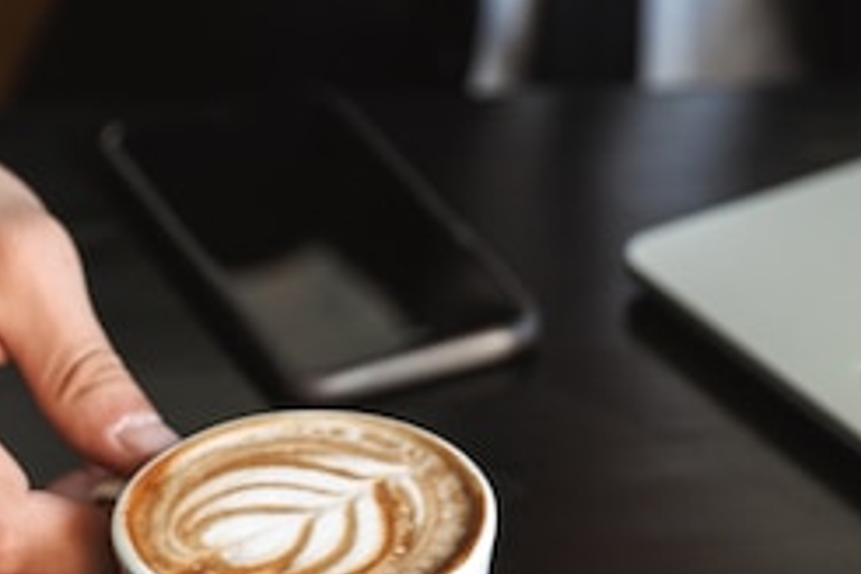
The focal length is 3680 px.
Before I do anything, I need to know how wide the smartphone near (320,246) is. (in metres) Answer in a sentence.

A grasp on the smartphone near (320,246) requires a jaw opening of about 0.077 metres.

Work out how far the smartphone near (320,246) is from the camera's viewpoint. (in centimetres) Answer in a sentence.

The smartphone near (320,246) is at a depth of 113.0 centimetres.

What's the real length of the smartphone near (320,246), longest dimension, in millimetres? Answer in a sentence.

Measured end to end, the smartphone near (320,246) is approximately 140 millimetres.

